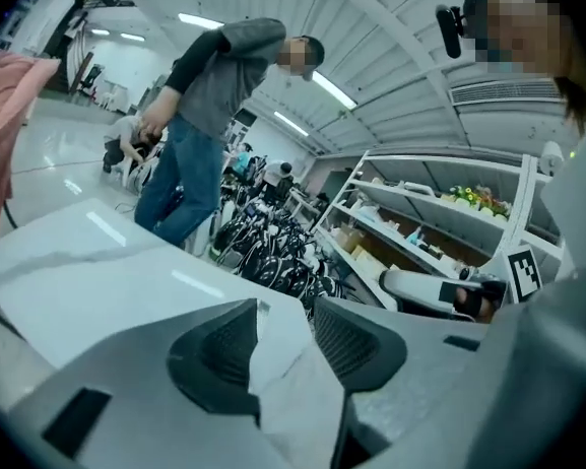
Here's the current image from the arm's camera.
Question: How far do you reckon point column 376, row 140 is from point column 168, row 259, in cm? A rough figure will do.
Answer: About 399cm apart.

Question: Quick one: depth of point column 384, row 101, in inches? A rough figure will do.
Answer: The camera is 68in from point column 384, row 101.

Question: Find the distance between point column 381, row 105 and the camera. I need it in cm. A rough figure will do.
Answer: The camera is 184cm from point column 381, row 105.

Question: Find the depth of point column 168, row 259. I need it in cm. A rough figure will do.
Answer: Depth: 42cm.

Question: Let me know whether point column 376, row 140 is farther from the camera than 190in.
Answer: no

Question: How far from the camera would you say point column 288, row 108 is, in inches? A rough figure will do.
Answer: Depth: 145in.

